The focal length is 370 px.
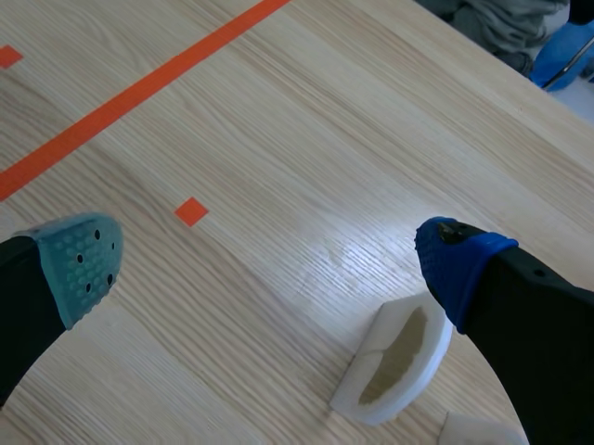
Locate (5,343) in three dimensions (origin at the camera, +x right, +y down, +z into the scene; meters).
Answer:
(-0.062, 0.026, 0.075)

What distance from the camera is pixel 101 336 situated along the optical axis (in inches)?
9.73

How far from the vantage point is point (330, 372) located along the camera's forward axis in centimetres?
26.8

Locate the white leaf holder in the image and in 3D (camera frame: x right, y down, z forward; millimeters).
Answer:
[394,366], at (55, 86, 214)

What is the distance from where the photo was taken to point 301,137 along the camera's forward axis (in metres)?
0.34

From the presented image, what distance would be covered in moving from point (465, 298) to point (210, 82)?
323mm

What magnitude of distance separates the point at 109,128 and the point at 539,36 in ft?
2.19

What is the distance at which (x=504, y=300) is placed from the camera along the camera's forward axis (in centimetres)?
8.1

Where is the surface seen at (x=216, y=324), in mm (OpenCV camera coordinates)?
(-63, 75, 265)

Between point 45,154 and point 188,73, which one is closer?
point 45,154

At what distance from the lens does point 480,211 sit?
34.9 cm

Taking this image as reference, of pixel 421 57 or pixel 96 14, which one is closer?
pixel 96 14

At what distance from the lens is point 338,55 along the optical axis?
0.39 meters

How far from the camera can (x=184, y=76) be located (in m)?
0.34

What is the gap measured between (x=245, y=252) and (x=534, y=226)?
283mm

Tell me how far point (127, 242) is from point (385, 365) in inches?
8.06

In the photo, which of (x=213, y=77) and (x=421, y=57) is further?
(x=421, y=57)

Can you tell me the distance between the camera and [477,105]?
405 mm
